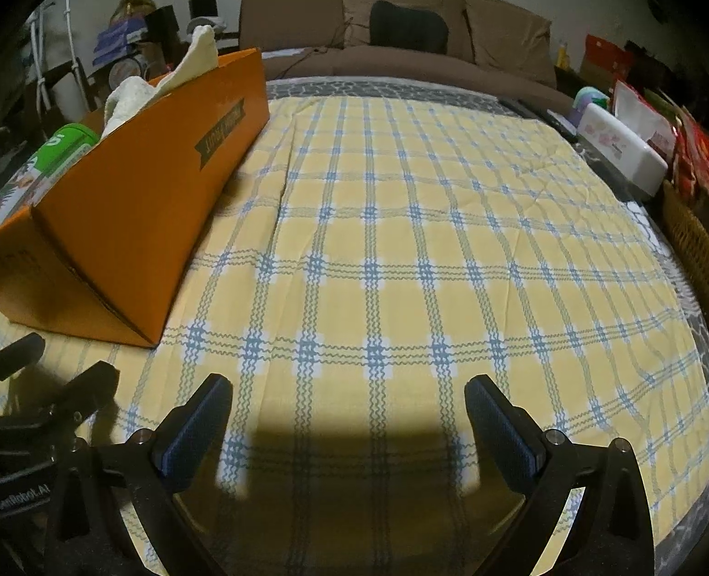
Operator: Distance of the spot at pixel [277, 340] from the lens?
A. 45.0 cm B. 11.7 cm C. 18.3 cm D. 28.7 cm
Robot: B
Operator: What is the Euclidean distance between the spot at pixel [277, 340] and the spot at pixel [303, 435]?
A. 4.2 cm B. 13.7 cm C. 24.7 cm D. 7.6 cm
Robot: A
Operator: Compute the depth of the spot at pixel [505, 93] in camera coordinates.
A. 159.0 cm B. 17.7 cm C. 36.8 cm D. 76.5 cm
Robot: D
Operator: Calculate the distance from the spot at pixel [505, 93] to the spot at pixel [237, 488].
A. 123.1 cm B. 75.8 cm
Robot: A
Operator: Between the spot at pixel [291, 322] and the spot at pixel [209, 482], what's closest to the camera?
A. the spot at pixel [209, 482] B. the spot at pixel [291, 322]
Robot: A
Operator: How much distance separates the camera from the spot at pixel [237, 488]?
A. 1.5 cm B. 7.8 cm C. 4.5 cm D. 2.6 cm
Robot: B
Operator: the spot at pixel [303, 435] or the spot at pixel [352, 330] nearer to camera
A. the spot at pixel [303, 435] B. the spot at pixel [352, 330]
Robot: A
